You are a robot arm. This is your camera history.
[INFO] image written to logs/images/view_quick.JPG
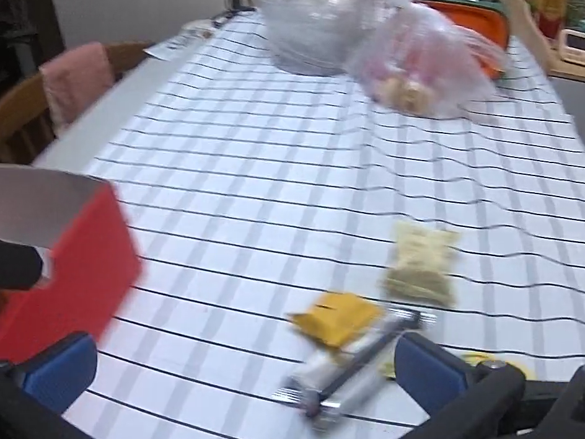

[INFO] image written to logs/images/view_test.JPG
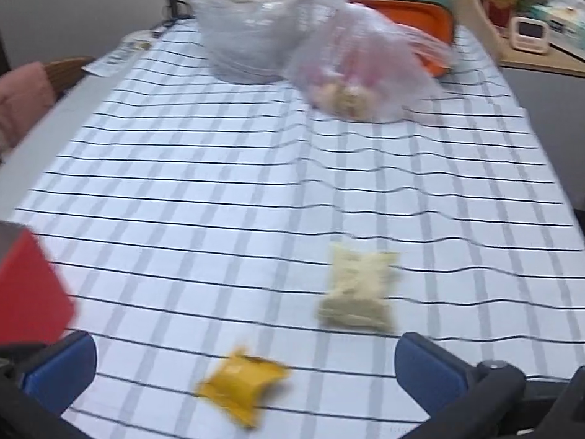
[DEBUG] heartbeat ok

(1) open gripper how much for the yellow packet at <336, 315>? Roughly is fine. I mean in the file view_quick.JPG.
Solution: 56 mm
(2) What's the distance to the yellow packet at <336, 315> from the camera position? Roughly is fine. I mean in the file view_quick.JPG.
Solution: 347 mm
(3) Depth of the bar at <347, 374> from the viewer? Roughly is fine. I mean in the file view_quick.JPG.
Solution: 311 mm
